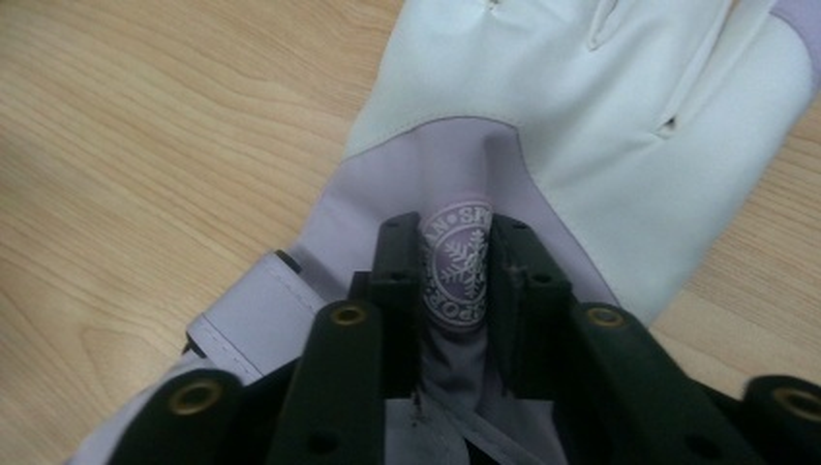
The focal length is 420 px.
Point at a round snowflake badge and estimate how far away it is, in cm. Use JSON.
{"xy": [459, 262], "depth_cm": 8.9}
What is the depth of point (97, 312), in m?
0.164
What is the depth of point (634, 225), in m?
0.118
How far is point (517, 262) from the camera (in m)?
0.079
